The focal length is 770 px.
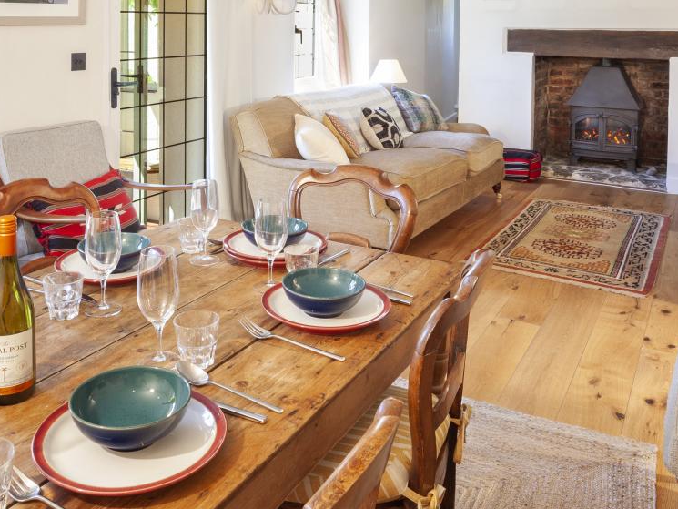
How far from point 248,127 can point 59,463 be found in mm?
4157

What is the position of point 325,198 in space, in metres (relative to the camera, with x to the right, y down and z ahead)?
(-0.09, -0.36, 4.84)

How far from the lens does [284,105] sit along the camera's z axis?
5450mm

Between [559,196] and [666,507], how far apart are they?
4557mm

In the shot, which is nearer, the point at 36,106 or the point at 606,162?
the point at 36,106

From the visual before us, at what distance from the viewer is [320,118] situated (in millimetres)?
5628

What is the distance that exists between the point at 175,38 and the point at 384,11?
3460 mm

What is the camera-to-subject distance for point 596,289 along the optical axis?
4.49m

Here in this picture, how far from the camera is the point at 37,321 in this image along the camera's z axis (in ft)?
5.45

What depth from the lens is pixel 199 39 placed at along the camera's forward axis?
503 centimetres

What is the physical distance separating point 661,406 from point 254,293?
1987 mm

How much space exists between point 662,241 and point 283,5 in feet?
10.6

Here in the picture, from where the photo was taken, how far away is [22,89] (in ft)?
12.2

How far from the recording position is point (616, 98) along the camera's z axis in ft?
25.3

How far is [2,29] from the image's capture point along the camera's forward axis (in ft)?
11.6

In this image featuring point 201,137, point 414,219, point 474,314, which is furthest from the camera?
point 201,137

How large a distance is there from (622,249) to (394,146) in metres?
1.90

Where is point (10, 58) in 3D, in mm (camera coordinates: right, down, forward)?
(-1629, -968, 3611)

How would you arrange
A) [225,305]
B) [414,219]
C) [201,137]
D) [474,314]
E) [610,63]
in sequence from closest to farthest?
[225,305], [414,219], [474,314], [201,137], [610,63]

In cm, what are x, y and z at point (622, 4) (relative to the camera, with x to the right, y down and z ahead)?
(259, -231, 706)

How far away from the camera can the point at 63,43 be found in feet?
12.8

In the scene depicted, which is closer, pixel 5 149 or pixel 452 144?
pixel 5 149
